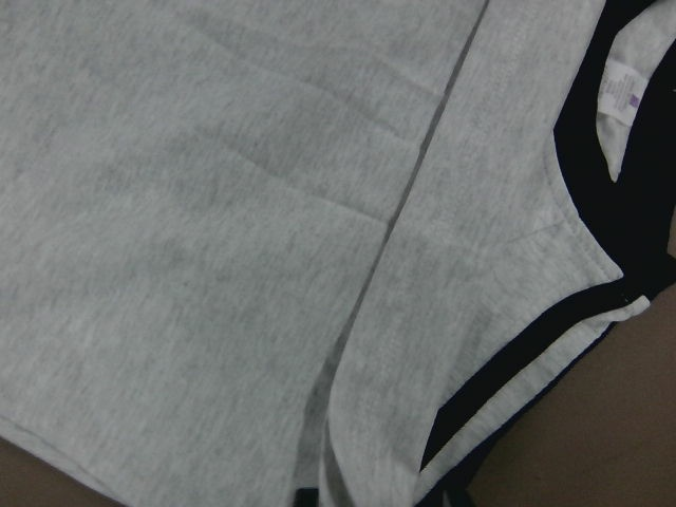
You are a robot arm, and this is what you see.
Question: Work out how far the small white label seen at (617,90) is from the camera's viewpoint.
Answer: Around 8.6 inches.

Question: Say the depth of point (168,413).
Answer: Around 7.6 inches.

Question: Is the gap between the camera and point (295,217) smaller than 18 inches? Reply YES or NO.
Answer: YES.

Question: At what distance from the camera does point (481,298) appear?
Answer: Around 8.1 inches.

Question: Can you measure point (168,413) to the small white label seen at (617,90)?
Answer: Around 9.3 inches.

